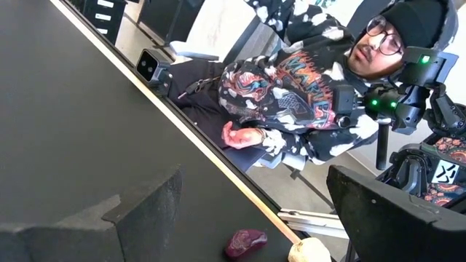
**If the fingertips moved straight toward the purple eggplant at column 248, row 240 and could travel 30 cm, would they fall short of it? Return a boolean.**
False

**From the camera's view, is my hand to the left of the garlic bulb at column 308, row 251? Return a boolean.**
True

